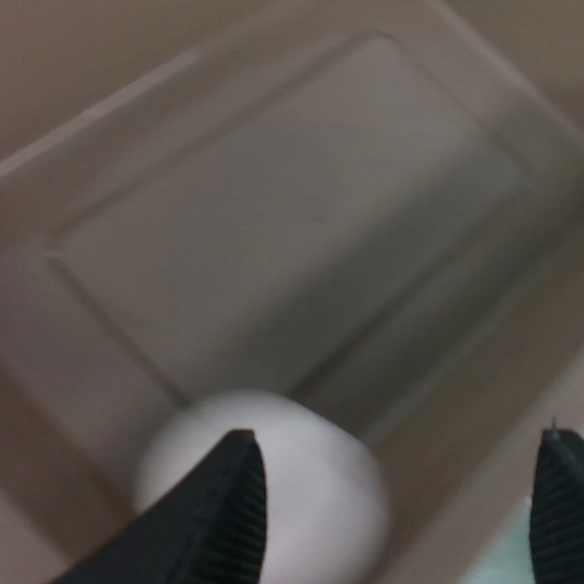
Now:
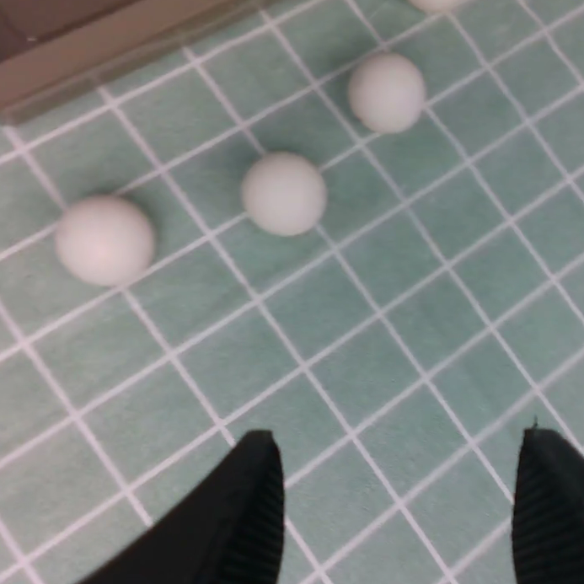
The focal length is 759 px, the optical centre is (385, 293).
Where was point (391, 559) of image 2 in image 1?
out of view
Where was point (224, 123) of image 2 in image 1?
hidden
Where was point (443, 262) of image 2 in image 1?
out of view
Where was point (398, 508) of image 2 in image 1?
out of view
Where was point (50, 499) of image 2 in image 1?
out of view
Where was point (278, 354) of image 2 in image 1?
out of view
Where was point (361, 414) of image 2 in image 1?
out of view
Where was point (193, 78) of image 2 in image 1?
hidden
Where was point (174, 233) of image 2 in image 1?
out of view
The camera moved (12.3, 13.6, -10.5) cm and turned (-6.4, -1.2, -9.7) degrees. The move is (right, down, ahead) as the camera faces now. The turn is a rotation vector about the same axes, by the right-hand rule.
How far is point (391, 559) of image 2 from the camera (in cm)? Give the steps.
Match in image 1: out of view, so can't triangulate
Estimated depth ≈ 35.6 cm
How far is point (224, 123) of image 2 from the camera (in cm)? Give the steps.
Match in image 1: hidden, so can't triangulate
Estimated depth ≈ 38.9 cm
